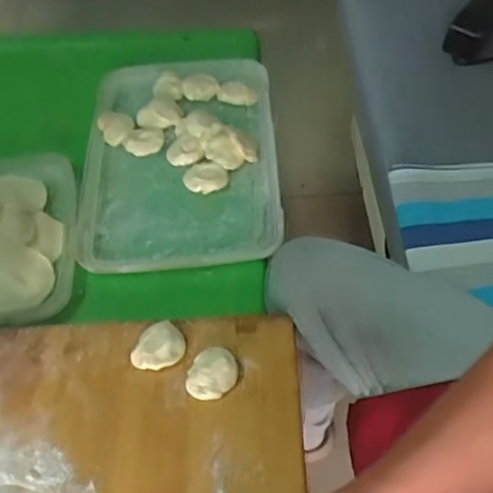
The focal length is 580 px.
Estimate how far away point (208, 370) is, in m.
0.55
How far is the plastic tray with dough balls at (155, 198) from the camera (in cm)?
78.0
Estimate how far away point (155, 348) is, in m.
0.57
